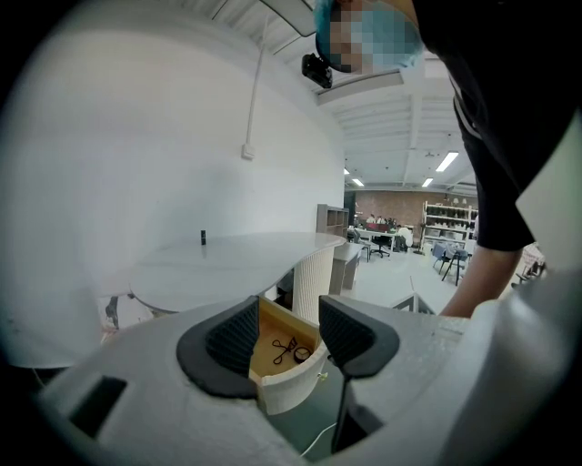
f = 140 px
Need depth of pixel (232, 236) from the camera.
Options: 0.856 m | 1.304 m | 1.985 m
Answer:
0.856 m
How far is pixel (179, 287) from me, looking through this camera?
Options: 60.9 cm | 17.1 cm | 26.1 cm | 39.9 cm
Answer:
26.1 cm
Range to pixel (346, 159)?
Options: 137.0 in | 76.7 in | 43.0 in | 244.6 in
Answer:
137.0 in
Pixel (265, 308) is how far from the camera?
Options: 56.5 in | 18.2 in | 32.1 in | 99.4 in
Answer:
18.2 in
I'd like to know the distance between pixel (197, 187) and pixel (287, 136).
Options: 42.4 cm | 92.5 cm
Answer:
92.5 cm
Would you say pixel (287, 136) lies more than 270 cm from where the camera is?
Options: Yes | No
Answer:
No
